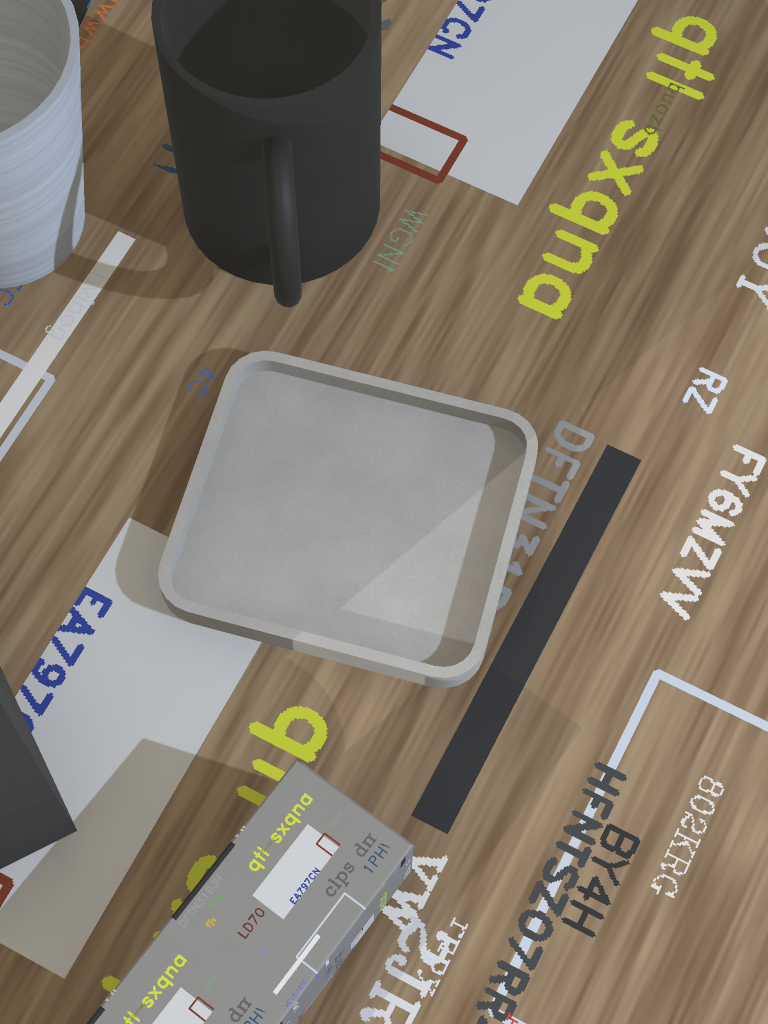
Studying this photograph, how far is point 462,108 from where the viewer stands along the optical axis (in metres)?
0.729

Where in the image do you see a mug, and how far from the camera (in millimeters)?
(274, 131), 605 millimeters

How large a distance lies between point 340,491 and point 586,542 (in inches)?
3.56

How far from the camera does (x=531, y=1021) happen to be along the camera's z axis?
0.585 metres

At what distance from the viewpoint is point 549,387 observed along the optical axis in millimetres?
678

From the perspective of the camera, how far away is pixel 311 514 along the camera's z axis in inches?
25.70

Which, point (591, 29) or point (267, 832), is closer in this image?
point (267, 832)

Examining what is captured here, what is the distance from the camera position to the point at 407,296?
0.693m

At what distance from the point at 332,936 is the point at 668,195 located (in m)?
0.324

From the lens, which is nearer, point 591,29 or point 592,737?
point 592,737

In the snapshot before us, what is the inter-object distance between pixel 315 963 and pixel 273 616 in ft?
0.432

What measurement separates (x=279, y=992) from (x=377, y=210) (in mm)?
303

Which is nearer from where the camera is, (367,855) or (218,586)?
(367,855)

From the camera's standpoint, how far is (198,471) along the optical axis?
0.650 m

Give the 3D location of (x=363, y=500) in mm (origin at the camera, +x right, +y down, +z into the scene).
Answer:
(-7, -4, 655)

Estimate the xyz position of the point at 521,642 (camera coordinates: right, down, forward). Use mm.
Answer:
(48, 46, 637)

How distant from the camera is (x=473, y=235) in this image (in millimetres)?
704

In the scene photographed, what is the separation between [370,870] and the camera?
0.566m
